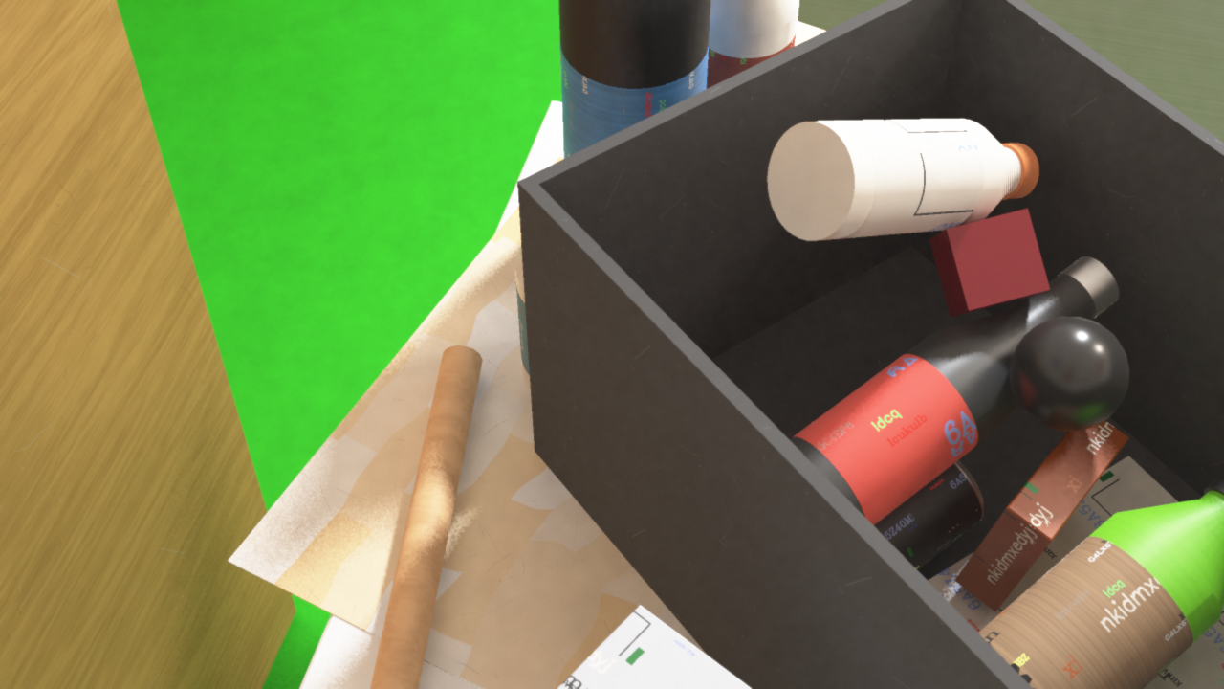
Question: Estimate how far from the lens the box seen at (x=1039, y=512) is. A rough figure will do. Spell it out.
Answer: seventy-eight centimetres

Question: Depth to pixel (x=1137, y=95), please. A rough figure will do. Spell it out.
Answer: eighty-one centimetres

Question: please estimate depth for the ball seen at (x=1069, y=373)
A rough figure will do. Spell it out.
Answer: seventy-seven centimetres

